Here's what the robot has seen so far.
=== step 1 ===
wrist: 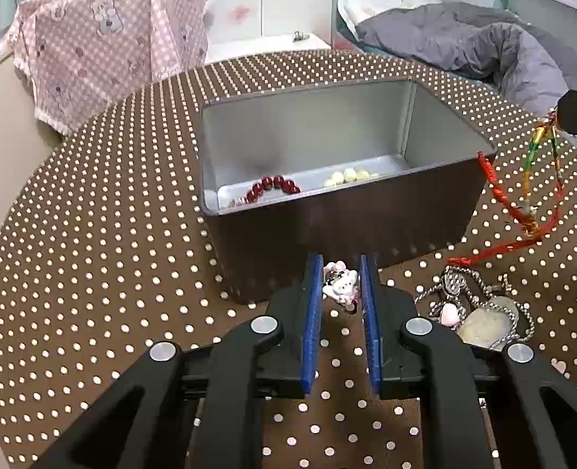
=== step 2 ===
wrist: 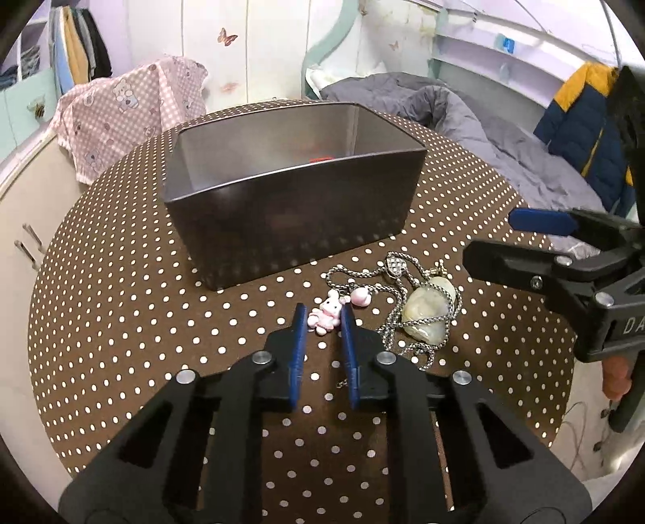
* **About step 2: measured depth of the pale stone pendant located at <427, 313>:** 12.2 cm.
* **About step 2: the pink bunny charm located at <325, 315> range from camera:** 12.4 cm.
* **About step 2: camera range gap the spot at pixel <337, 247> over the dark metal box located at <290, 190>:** 4.5 cm.
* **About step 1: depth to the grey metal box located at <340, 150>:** 22.2 cm.
